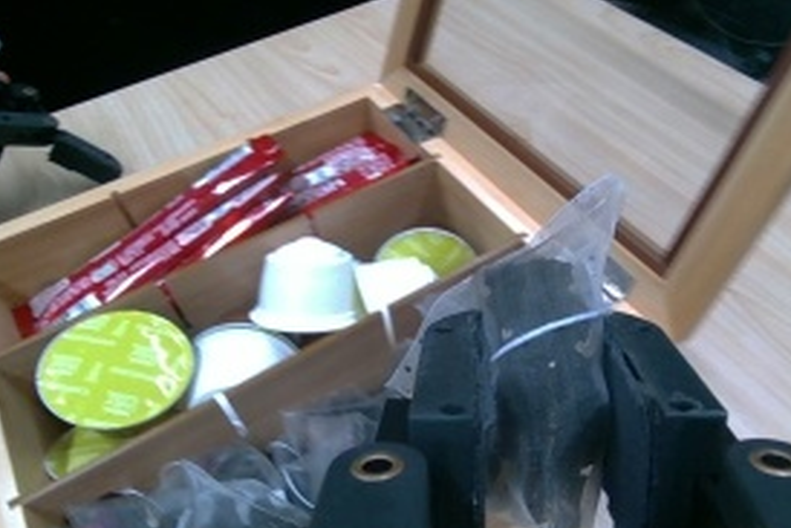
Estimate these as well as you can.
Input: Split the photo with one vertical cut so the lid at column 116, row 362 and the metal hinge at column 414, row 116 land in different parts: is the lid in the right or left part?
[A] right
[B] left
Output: [B] left
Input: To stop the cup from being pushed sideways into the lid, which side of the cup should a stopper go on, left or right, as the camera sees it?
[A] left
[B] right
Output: [A] left
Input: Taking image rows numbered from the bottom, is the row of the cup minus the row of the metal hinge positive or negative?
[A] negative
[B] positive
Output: [A] negative
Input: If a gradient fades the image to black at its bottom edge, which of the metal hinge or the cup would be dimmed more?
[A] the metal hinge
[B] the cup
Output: [B] the cup
